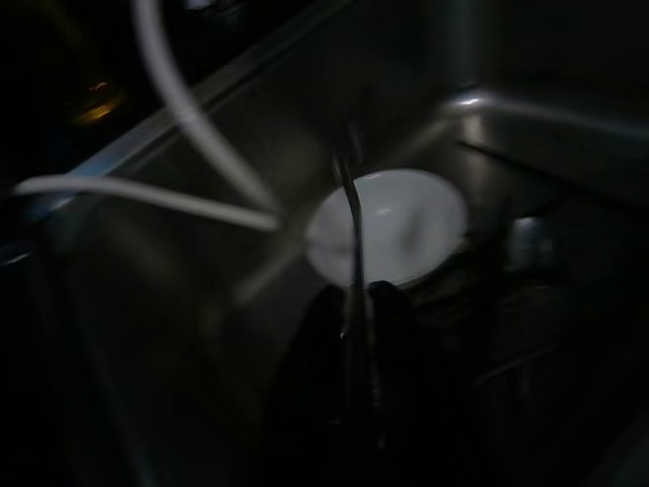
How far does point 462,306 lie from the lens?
353mm

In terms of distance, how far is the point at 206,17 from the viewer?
397mm

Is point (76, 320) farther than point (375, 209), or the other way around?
point (375, 209)

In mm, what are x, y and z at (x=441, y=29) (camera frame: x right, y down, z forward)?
(126, -234, 459)

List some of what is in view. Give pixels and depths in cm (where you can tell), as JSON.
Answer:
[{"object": "thin metal utensil handle", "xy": [357, 237]}, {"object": "white dish", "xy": [390, 224], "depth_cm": 41.5}]

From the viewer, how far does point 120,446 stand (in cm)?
16.4

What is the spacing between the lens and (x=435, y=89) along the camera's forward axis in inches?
19.92

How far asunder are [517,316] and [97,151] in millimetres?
359

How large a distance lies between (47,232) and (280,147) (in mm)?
217

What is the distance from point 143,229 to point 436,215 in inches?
10.14

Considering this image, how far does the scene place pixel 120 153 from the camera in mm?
328

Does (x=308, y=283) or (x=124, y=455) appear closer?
(x=124, y=455)

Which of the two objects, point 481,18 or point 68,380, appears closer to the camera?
point 68,380

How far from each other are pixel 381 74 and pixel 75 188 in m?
0.33

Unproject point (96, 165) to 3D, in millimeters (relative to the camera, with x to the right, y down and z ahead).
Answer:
(-178, -59, 320)

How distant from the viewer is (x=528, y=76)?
46.7cm

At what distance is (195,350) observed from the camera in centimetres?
36.1

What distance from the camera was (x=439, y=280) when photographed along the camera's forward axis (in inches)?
14.83
